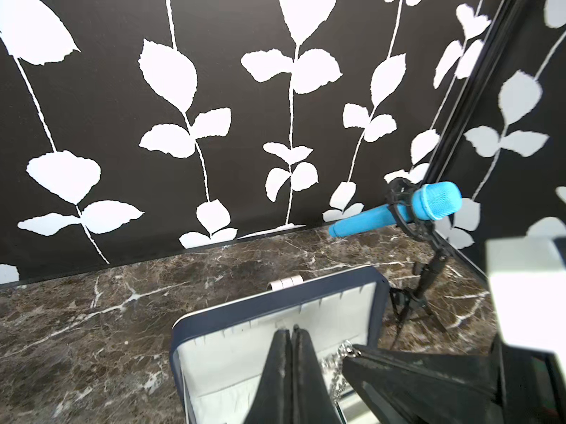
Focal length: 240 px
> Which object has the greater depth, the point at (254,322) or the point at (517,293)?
The point at (254,322).
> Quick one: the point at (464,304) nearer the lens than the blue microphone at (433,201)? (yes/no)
No.
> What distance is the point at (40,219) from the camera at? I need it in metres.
Approximately 0.47 m.
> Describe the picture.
A gripper reaches over a brown marbled surface holding a dark-rimmed white container and a blue microphone on a black stand, in front of a black backdrop with white leaves.
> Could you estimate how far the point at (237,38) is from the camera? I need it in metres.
Approximately 0.39 m.
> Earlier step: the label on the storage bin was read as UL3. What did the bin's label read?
UL3
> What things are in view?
A blue microphone on a black stand, a white container with a dark rim, a brown marbled surface, a leaf-patterned backdrop and parts of a gripper.
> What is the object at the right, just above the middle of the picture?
It is a bright blue microphone held in a black clip.
